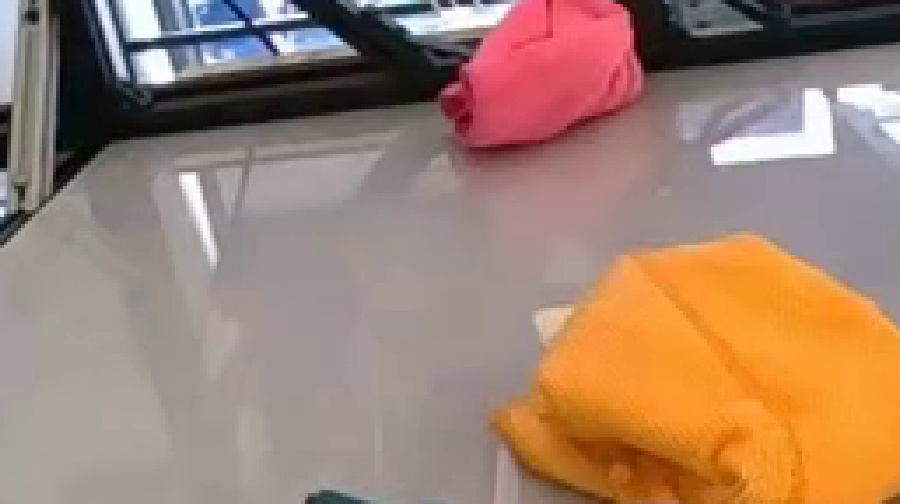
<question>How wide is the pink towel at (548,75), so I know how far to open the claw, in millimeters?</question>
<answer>~70 mm.</answer>
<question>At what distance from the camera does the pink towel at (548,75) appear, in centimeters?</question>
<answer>~64.2 cm.</answer>
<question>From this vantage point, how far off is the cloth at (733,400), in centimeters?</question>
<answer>~31.2 cm.</answer>
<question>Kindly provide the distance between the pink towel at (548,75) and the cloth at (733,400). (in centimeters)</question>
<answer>~37.3 cm.</answer>
